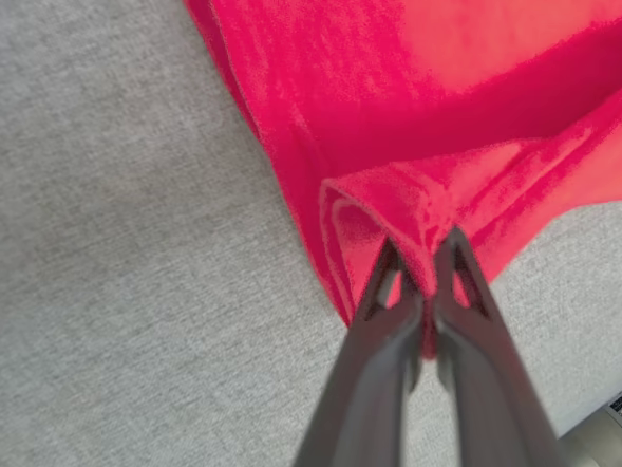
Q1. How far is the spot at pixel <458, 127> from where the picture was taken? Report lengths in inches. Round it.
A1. 6 inches

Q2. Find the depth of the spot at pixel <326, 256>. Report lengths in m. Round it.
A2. 0.16 meters

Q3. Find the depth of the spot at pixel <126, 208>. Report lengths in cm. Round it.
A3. 15 centimeters

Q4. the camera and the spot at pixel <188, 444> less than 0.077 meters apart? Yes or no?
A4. no

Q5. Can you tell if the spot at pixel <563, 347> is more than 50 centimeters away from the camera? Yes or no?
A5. no

